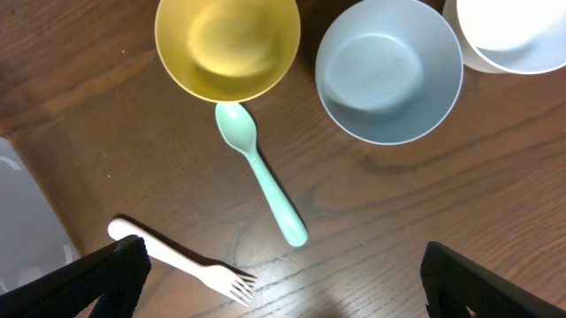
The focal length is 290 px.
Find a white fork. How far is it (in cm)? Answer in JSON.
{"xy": [185, 260], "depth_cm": 28.7}
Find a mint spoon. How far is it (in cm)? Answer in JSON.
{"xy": [261, 177], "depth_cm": 27.8}
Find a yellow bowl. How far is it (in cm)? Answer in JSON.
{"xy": [228, 46], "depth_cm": 27.7}
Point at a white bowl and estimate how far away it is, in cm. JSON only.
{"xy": [512, 32], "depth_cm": 27.1}
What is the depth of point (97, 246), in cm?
29.2
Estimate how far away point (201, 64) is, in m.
0.277
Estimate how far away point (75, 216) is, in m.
0.290
